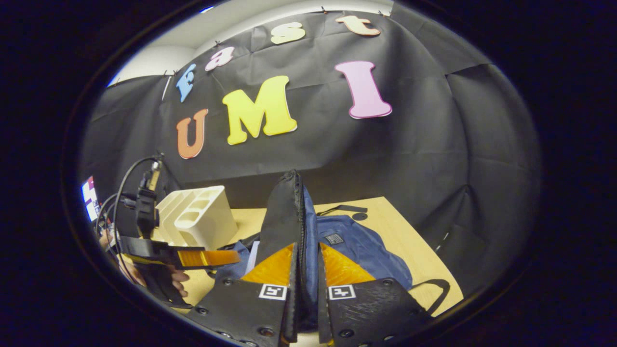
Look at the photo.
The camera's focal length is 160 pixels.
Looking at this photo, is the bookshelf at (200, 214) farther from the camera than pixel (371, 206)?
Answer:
no
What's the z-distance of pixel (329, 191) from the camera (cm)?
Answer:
65.4cm from the camera.
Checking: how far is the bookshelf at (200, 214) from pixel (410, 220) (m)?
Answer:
Approximately 0.800m.
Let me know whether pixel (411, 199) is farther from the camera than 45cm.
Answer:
yes
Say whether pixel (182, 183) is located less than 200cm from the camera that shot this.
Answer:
yes
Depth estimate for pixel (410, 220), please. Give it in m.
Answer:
Approximately 0.590m.
